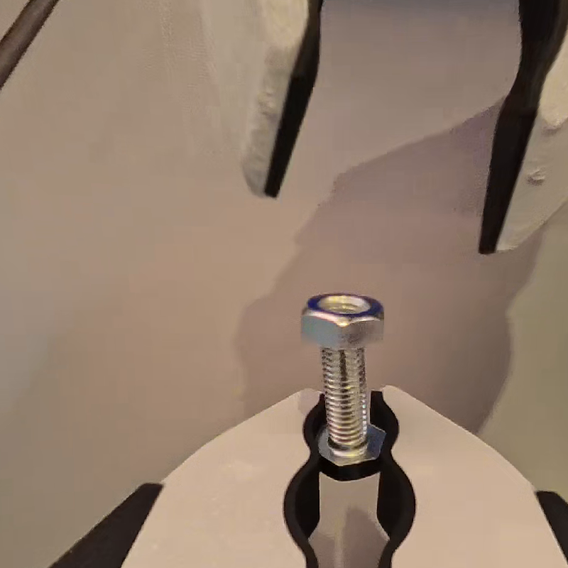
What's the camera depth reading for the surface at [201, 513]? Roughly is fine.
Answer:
8 centimetres.
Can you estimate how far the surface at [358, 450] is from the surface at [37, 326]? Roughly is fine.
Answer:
21 centimetres.
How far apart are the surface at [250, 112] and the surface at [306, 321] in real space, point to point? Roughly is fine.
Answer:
3 centimetres.
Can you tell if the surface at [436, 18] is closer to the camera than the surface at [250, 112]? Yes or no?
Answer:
No.
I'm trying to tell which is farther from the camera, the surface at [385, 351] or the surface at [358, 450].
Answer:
The surface at [385, 351].
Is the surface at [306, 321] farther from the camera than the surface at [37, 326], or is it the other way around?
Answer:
The surface at [37, 326].
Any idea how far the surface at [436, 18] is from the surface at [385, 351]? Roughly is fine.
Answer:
21 centimetres.
